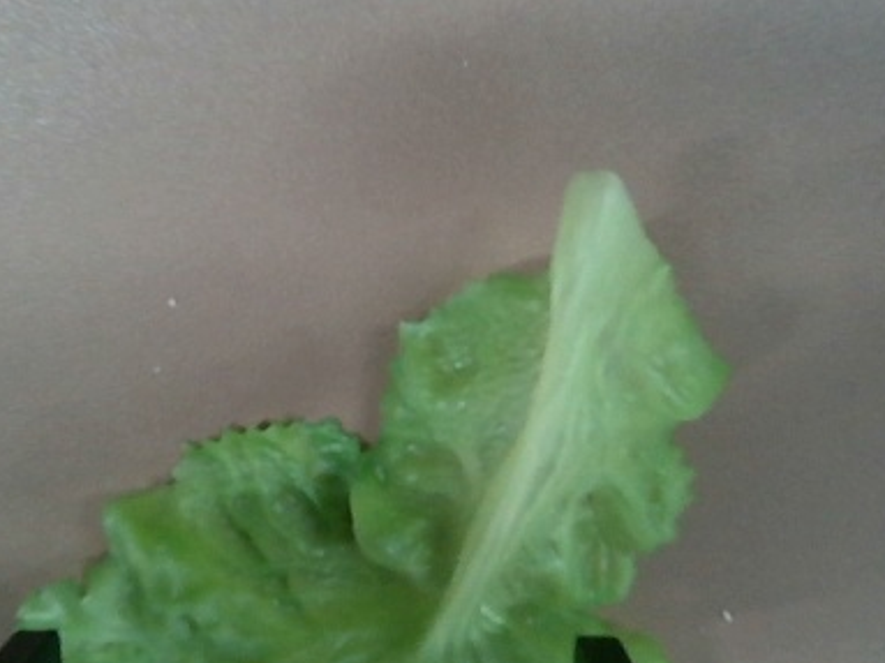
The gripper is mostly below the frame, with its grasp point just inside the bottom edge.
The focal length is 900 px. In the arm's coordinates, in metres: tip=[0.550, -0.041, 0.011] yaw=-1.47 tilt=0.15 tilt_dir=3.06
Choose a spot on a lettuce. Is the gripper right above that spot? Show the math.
Lettuce: pixel (403, 629)
Going straight down, the gripper lands at: (326, 657)
Error right in the image ≈ 0.014 m
Error up in the image ≈ 0.008 m
Image right, in the arm's axes = (cos(yaw), sin(yaw)) = (cos(-1.47), sin(-1.47)) = (0.101, -0.995)
Image up, in the arm's axes = (-sin(yaw), cos(yaw)) = (0.995, 0.101)
Move = error right * image right + error up * image up = 0.014 * (0.101, -0.995) + 0.008 * (0.995, 0.101) = (0.009, -0.013) m
Target = tip + move = (0.550, -0.041) + (0.009, -0.013) = (0.559, -0.054) m
Length of the move = sqrt(0.009^2 + (-0.013)^2) = 0.016 m
Lined up (within 0.02 m)? 0.016 < 0.02, so yes
